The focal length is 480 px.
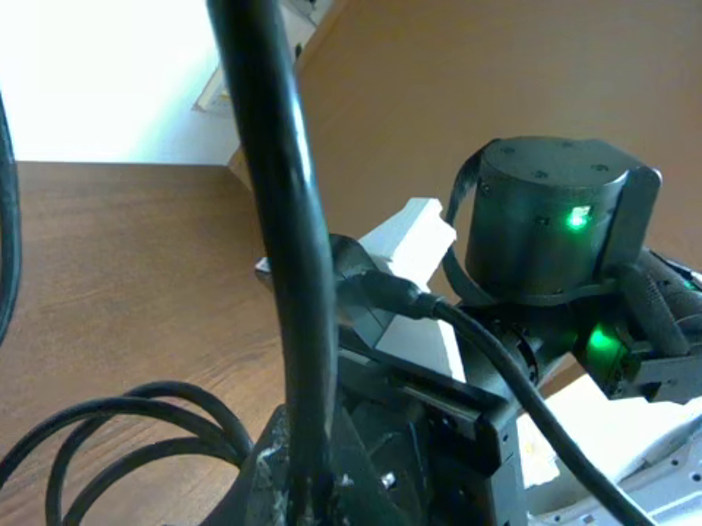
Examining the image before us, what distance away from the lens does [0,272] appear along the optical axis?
0.456 m

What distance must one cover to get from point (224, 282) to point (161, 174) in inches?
10.91

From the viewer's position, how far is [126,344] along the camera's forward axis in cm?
52.4

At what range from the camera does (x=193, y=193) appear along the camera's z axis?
2.946 feet

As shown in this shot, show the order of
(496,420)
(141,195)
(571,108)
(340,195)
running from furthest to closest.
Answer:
(340,195), (571,108), (141,195), (496,420)

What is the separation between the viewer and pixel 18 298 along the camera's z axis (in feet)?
1.541

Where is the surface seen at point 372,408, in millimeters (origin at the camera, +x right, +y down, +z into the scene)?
(7, 52, 172)

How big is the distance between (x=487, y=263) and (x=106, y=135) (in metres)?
0.708

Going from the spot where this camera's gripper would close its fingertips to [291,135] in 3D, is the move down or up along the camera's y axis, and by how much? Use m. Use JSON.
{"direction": "up", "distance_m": 0.048}

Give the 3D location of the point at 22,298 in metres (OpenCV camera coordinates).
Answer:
(-0.345, 0.038, 0.474)

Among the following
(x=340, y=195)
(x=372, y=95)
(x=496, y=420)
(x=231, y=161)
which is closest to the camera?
(x=496, y=420)

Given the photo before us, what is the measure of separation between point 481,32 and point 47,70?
2.317ft

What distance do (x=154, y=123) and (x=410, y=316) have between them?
764 mm

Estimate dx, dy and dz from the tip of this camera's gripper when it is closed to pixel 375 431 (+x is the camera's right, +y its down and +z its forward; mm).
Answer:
(15, 24, 69)

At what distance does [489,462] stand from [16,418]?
1.327 feet

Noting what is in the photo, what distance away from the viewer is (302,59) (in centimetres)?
100.8

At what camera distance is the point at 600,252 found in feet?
0.692

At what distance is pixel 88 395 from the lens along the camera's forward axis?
0.446 metres

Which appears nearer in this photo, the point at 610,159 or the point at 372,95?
the point at 610,159

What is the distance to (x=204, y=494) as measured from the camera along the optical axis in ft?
1.495

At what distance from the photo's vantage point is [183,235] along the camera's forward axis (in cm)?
76.6

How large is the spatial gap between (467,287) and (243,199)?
866mm

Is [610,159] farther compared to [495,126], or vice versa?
[495,126]

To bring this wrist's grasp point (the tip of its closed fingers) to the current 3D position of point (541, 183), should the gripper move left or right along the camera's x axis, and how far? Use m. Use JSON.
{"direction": "right", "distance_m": 0.079}

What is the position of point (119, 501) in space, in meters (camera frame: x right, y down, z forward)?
(-0.201, 0.207, 0.395)

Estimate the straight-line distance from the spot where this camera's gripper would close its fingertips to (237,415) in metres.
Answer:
0.508

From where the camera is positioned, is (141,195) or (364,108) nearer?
(141,195)
